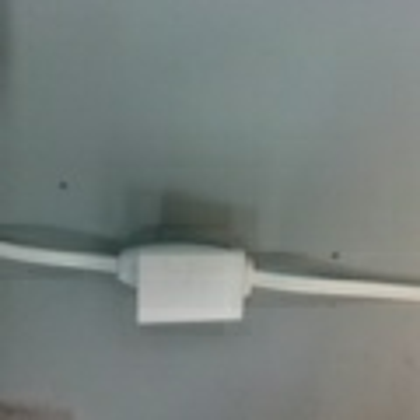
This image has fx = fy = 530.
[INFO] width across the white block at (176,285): 3.0 centimetres.
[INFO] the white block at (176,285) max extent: 4.2 centimetres.
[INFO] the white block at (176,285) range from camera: 21.3 centimetres.
